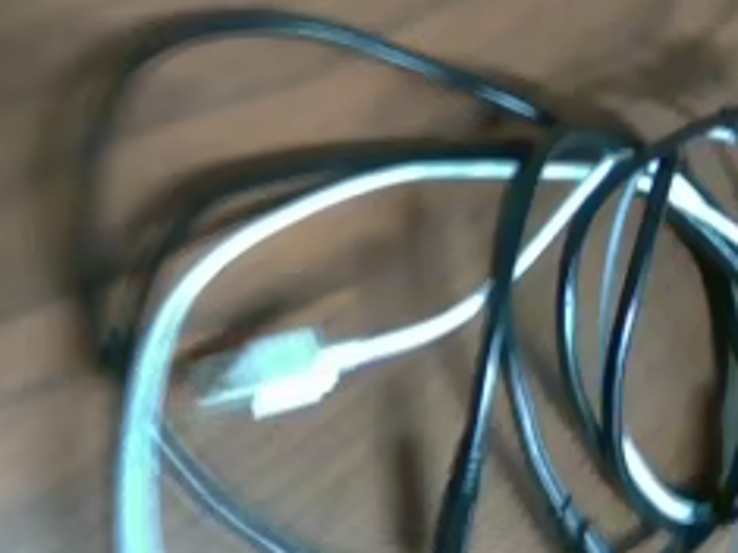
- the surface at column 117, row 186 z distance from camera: 20 centimetres
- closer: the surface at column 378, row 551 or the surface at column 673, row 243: the surface at column 378, row 551
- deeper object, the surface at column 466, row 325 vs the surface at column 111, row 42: the surface at column 466, row 325
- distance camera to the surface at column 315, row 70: 23 centimetres
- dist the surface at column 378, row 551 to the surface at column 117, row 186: 9 centimetres
